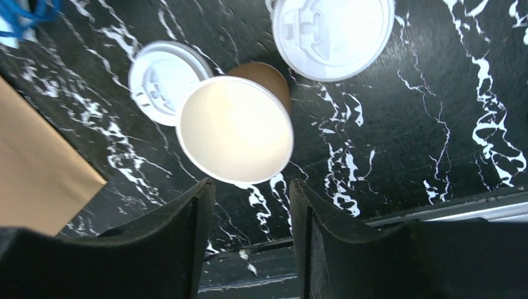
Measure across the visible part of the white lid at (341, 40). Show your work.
Physical size ≈ 8.3 cm
Endpoints: (275, 40), (387, 40)
Size in the image = 387 − 275 = 112 px
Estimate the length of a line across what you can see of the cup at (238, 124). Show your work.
Physical size ≈ 8.5 cm
Endpoints: (176, 131), (289, 119)
Size in the image = √((289 − 176)² + (131 − 119)²) = 114 px
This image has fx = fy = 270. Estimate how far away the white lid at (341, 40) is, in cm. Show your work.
Depth = focal length × physical size ÷ size in the image = 270 × 8.3 ÷ 112 = 20.0 cm
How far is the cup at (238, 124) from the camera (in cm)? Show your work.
Depth = focal length × physical size ÷ size in the image = 270 × 8.5 ÷ 114 = 20.1 cm
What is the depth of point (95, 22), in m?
0.27
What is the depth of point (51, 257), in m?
0.04
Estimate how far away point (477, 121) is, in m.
0.25
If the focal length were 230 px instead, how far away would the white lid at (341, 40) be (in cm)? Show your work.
Depth = focal length × physical size ÷ size in the image = 230 × 8.3 ÷ 112 = 17.0 cm
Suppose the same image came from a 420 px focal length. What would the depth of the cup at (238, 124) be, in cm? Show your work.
Depth = focal length × physical size ÷ size in the image = 420 × 8.5 ÷ 114 = 31.3 cm
